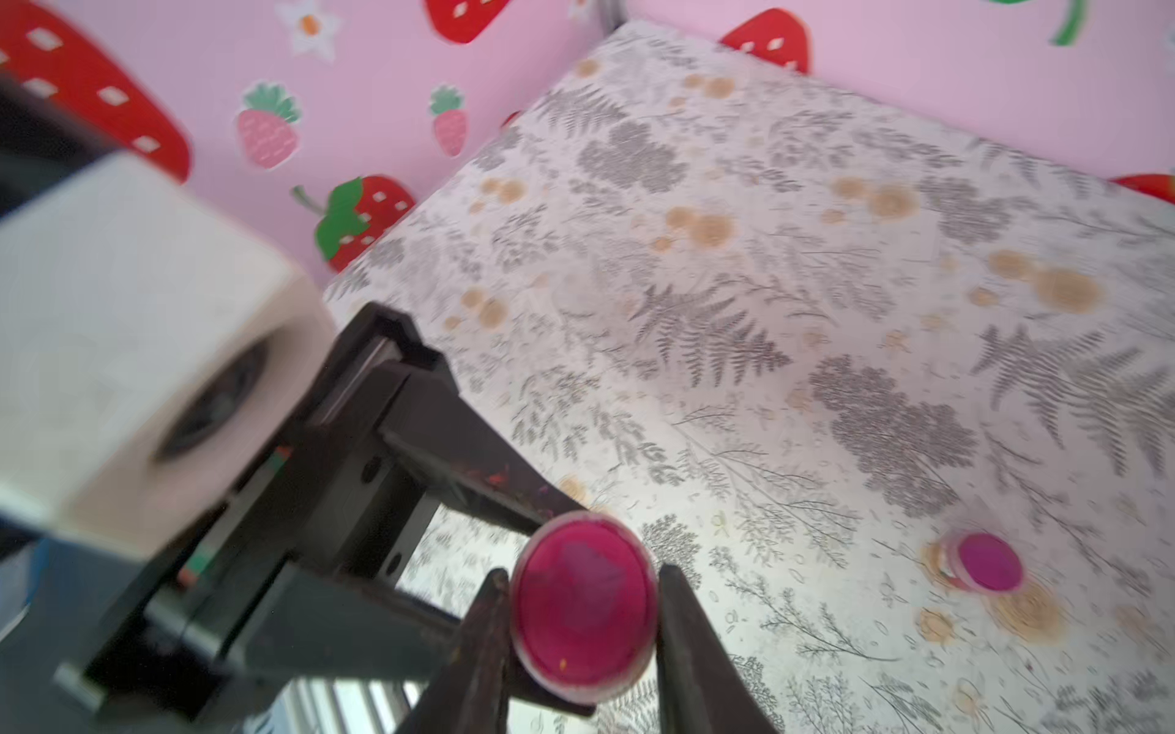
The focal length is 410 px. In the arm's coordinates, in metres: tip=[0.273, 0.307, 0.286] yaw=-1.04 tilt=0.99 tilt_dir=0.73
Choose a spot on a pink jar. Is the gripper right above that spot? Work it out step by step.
Pink jar: at (985, 562)
Going straight down, the gripper lands at: (583, 594)
Gap right in the image ≈ 0.192 m
Gap up in the image ≈ 0.021 m
Image right, in the arm's axes = (cos(yaw), sin(yaw)) = (cos(-1.04), sin(-1.04)) = (0.506, -0.862)
Image up, in the arm's axes = (-sin(yaw), cos(yaw)) = (0.862, 0.506)
Move = gap right × image right + gap up × image up = 0.192 × (0.506, -0.862) + 0.021 × (0.862, 0.506) = (0.115, -0.155) m
New position = tip + move = (0.273, 0.307) + (0.115, -0.155) = (0.388, 0.152) m
Length of the move = √(0.115² + (-0.155)²) = 0.193 m
Lined up (within 0.02 m)? 0.193 ≥ 0.02, so no
